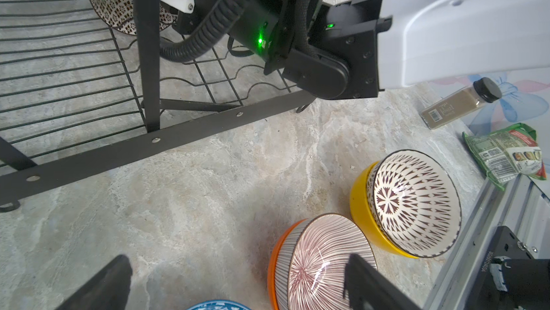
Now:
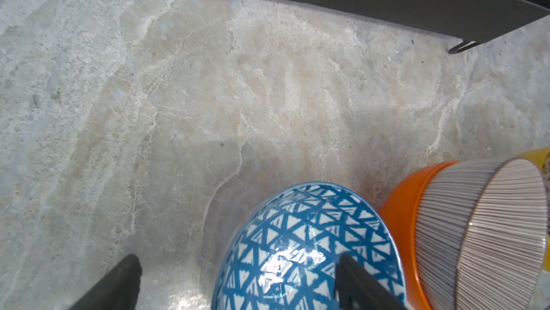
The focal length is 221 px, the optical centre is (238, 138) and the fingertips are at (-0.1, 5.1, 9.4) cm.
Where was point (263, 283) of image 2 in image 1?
out of view
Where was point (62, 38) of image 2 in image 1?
out of view
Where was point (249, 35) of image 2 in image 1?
[130, 188]
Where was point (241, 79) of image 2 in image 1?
[132, 228]
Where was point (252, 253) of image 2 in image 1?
out of view
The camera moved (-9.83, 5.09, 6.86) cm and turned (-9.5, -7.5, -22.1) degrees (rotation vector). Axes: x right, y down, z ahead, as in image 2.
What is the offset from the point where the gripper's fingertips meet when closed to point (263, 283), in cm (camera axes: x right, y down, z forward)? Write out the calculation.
Match in image 1: out of view, so can't triangulate
Estimated depth ≈ 15.1 cm
Right of the camera ≈ 1.8 cm
Down from the camera ≈ 9.2 cm
From the fingertips = (right, down, depth) - fingertips = (1.8, 9.2, 15.1) - (-0.1, 5.1, 9.4) = (1.9, 4.1, 5.7) cm
If I closed now, would that point be between the fingertips? no
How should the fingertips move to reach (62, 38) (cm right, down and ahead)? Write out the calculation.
Match in image 1: out of view, so can't triangulate
Estimated depth ≈ 14.6 cm
Right of the camera ≈ -11.6 cm
Down from the camera ≈ -6.2 cm
From the fingertips = (right, down, depth) - fingertips = (-11.6, -6.2, 14.6) - (-0.1, 5.1, 9.4) = (-11.5, -11.3, 5.2) cm
If I closed now, would that point be between the fingertips? no
